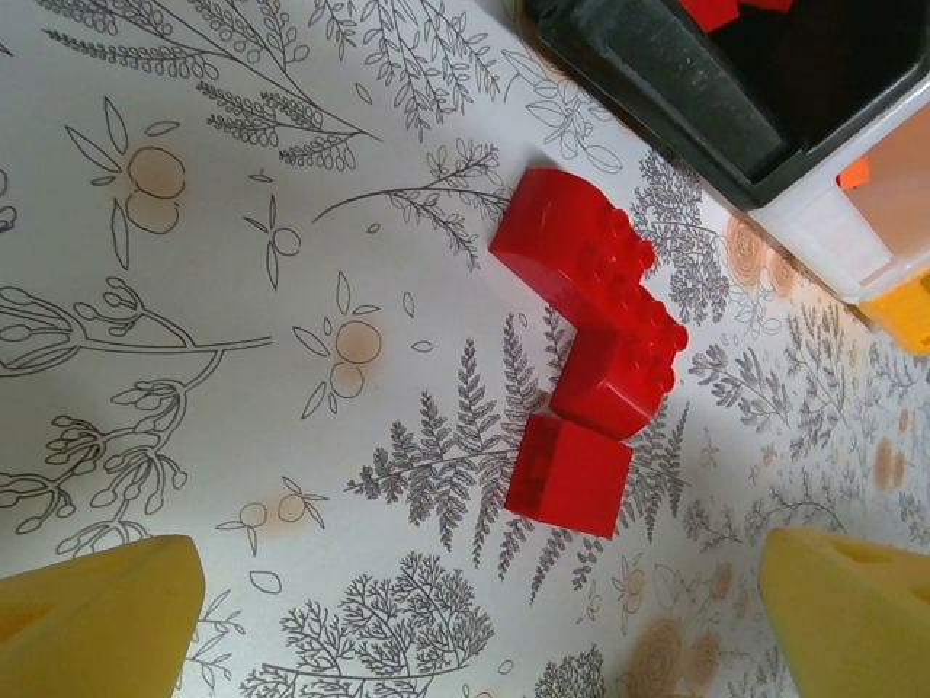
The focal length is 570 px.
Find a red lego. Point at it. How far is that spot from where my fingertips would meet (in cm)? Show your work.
Where the fingertips would meet: at (480, 557), depth: about 9.4 cm
Red lego: at (570, 473), depth: about 17.5 cm
Ahead = object depth - fingertip depth = 17.5 - 9.4 = 8.1 cm
Right of the fingertips: about 2.9 cm
Down from the fingertips: about 0.4 cm
Total distance = sqrt(ahead^2 + right^2 + down^2) = sqrt(8.1^2 + 2.9^2 + 0.4^2) = 8.6 cm
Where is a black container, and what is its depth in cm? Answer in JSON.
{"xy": [757, 98], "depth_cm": 18.1}
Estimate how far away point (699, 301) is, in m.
0.246
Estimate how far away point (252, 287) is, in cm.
12.8
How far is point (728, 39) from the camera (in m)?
0.233
